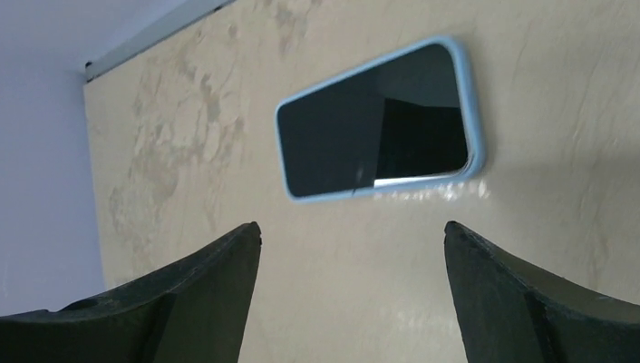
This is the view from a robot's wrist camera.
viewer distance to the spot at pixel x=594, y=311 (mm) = 65
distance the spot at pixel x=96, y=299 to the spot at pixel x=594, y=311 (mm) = 95
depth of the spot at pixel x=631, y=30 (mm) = 147
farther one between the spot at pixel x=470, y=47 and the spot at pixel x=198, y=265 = spot at pixel x=470, y=47
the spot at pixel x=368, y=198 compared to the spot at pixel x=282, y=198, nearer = spot at pixel x=368, y=198
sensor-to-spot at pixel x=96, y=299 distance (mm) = 83
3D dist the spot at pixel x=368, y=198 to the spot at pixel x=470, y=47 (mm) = 108
